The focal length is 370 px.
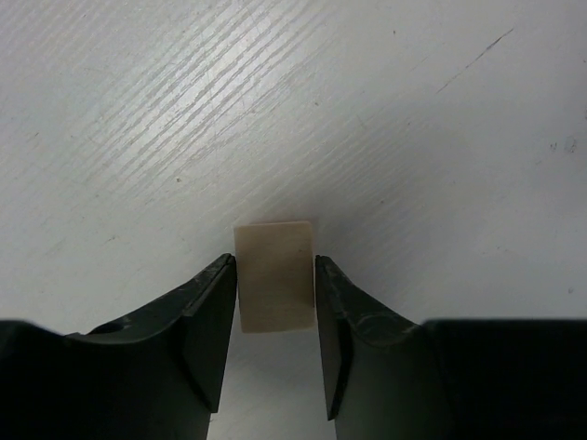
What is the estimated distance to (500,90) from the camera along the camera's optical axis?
15.1cm

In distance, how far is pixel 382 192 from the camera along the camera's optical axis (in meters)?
0.157

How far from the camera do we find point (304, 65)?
14.5 centimetres

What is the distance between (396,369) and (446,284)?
0.133 metres

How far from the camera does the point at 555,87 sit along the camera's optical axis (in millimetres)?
152

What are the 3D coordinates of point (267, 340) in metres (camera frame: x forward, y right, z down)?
(0.169, -0.012, 0.056)

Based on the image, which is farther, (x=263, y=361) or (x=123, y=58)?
(x=263, y=361)

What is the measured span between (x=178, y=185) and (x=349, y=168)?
0.072 meters

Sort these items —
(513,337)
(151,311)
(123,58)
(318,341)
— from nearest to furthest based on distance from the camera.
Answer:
1. (513,337)
2. (151,311)
3. (123,58)
4. (318,341)

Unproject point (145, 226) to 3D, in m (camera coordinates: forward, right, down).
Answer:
(0.154, -0.063, 0.003)

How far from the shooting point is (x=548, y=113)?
154 mm

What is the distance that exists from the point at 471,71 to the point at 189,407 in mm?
156

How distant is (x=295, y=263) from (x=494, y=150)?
98 mm

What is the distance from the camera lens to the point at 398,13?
0.142 metres

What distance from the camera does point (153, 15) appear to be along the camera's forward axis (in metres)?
0.138

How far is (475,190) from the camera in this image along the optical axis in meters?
0.159

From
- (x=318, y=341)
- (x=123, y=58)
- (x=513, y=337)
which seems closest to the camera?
(x=513, y=337)

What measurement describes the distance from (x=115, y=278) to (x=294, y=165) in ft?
0.304

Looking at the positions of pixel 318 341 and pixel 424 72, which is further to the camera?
pixel 318 341

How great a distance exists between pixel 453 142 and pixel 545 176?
4.5 cm

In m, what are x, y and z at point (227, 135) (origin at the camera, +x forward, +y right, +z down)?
(0.149, -0.027, -0.034)

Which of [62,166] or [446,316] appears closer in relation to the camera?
[62,166]

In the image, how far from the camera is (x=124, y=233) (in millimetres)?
155
